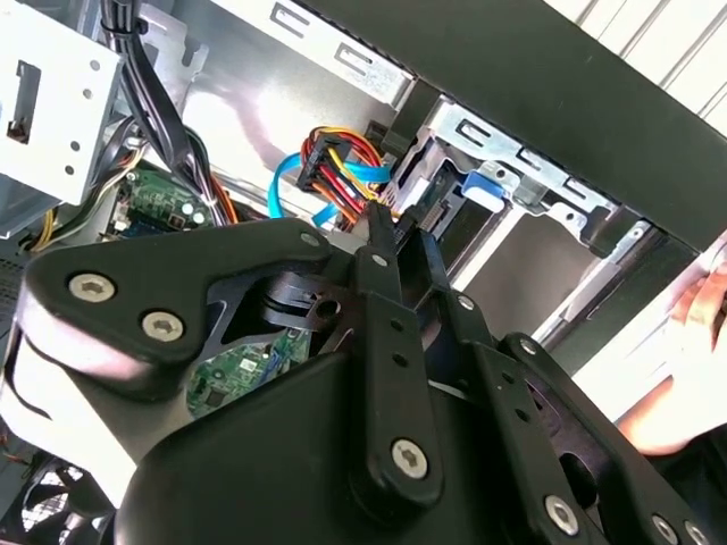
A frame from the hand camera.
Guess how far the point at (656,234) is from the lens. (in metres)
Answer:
0.17
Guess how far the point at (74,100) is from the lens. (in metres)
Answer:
0.15
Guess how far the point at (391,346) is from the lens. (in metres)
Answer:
0.09
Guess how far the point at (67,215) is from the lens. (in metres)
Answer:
0.33
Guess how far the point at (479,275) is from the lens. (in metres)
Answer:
0.32
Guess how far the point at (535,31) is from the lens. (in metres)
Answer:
0.14
